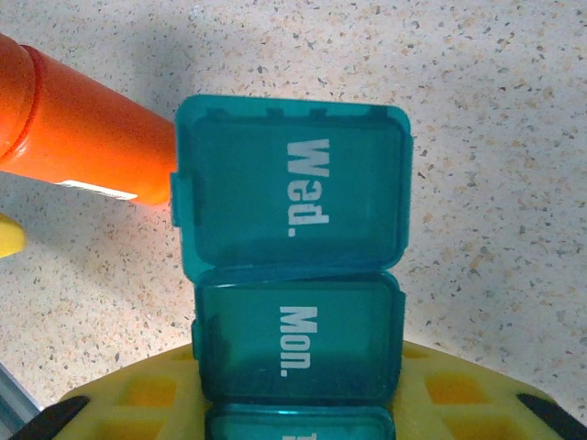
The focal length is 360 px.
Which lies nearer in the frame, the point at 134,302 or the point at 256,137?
the point at 256,137

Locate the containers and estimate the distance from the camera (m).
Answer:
(298,303), 0.067 m

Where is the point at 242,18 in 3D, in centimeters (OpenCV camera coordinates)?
(-3.1, -12.3, 21.4)

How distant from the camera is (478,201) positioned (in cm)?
14.8

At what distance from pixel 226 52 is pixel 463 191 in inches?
6.21

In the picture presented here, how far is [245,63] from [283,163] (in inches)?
6.58

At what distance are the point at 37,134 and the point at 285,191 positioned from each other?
0.124m

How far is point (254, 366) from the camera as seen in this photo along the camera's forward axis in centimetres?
6.9

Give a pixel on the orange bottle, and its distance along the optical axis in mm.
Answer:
(83, 137), 152 mm

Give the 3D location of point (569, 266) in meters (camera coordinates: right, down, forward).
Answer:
(0.102, 0.016, 0.133)

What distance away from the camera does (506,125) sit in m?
0.147

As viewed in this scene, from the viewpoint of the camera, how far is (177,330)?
0.203 meters

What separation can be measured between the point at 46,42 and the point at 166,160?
0.687 ft

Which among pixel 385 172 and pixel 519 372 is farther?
pixel 519 372

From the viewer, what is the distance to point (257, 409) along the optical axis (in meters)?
0.070

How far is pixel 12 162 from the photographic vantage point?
0.139m

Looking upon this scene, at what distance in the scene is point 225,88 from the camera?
212 mm

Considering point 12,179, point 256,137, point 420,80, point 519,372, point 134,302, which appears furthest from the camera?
point 12,179

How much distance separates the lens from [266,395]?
0.230ft
